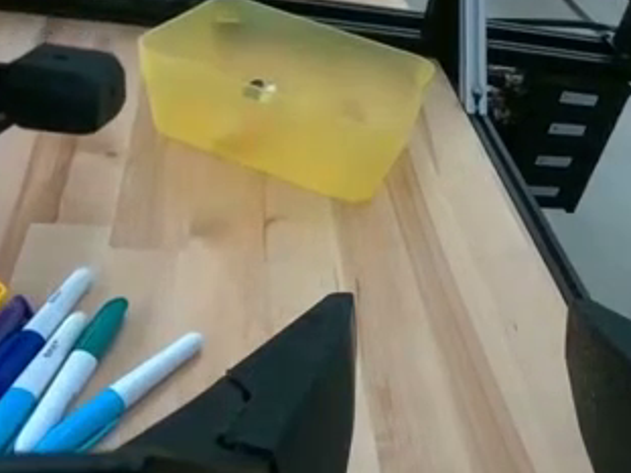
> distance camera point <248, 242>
The camera is 41.2 cm from point <248, 242>.
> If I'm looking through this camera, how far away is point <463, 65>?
Depth: 60.0 cm.
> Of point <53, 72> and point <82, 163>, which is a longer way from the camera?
Point <82, 163>, by depth.
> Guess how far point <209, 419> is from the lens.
It's 6.8 cm away.
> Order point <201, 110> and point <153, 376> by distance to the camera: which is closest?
Pretty sure it's point <153, 376>.
